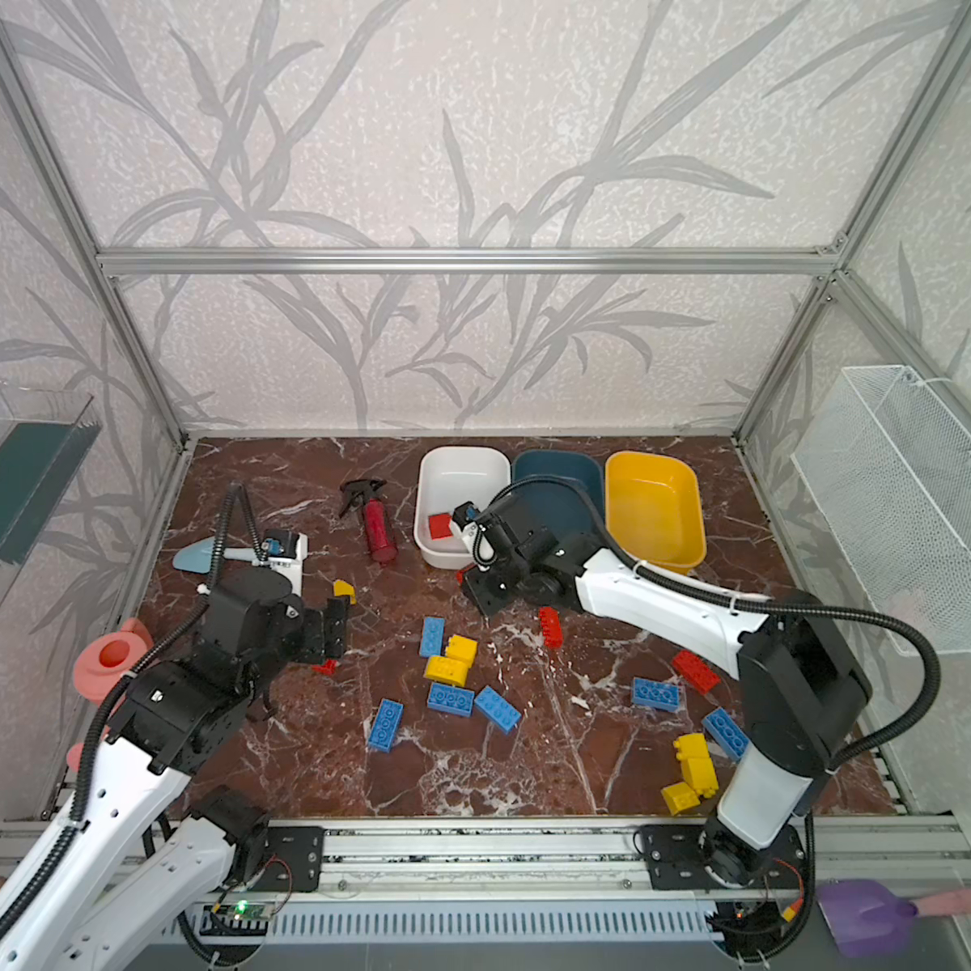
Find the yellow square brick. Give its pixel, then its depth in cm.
(459, 646), 91.1 cm
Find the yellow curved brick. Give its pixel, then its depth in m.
(448, 670), 0.892 m
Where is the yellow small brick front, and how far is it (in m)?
(679, 797), 0.775 m
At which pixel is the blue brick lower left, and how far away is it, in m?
(385, 727), 0.838 m
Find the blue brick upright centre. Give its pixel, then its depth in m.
(432, 633), 0.950 m
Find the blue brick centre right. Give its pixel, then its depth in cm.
(502, 713), 86.0 cm
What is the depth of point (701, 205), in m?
0.920
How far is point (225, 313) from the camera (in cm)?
105.5
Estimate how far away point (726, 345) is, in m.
1.119
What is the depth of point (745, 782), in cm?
59.1
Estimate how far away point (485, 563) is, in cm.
78.8
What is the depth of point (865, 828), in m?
0.783
